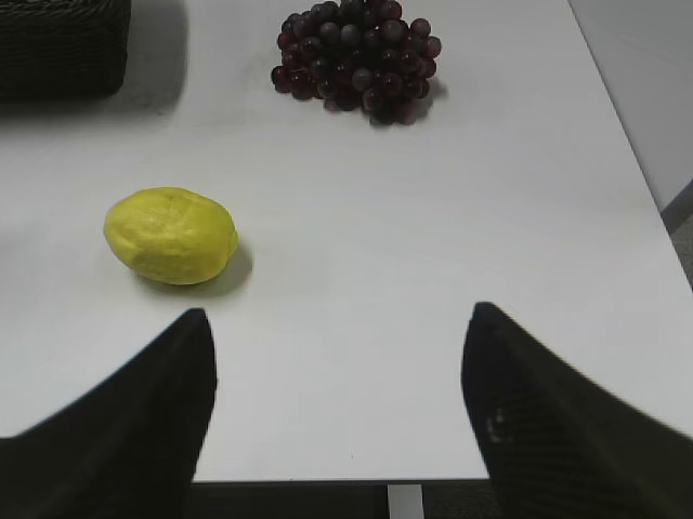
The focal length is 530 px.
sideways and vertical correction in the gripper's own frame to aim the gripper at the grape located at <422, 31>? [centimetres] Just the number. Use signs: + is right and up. (7.4, 4.7)
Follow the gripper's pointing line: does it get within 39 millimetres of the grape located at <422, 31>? nope
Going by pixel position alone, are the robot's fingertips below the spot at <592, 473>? nope
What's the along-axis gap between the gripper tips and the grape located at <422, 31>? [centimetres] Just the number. 37.9
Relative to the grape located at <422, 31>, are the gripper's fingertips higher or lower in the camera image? lower
